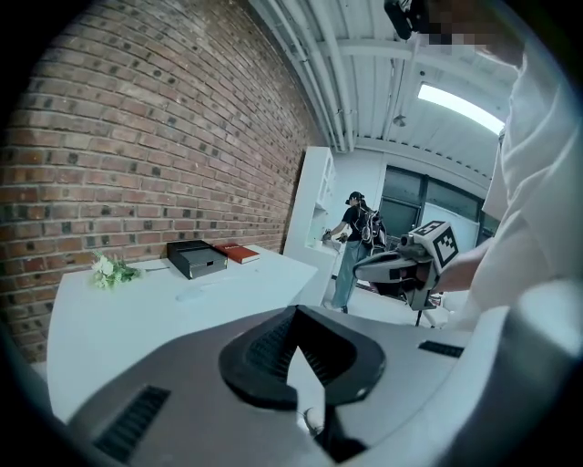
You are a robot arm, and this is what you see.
Pixel <404, 180> sits 2.26 metres from the camera.
Pixel <332, 284> sits 2.45 metres from the camera.
Checking pixel <230, 271> against pixel <338, 140>, the farther from the camera turns out to be pixel <338, 140>.
For pixel <355, 154> versus pixel <356, 251>, the deeper object is pixel <355, 154>.
The range from the camera to pixel <281, 172> is 1.27 metres.
